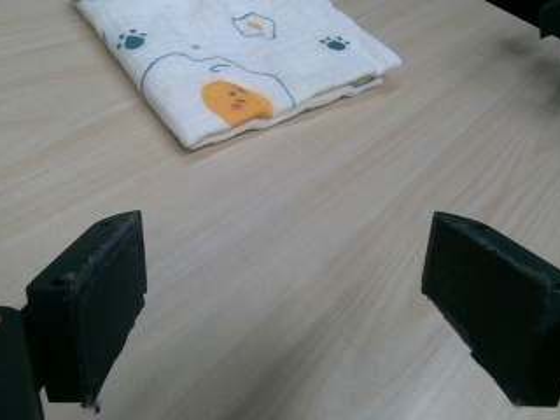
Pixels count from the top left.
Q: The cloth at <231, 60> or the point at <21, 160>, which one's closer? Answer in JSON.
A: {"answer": "point at <21, 160>"}
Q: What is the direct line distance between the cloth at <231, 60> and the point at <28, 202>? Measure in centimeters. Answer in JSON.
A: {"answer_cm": 12.4}
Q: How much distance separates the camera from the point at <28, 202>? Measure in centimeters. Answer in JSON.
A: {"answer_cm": 13.8}
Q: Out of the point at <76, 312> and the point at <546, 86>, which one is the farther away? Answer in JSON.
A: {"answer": "point at <546, 86>"}
